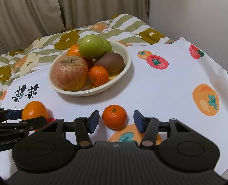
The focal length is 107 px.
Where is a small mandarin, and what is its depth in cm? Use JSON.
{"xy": [114, 116], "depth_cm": 14.4}
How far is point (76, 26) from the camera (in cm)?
106.7
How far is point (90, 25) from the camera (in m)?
1.07
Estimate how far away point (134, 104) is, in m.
0.19
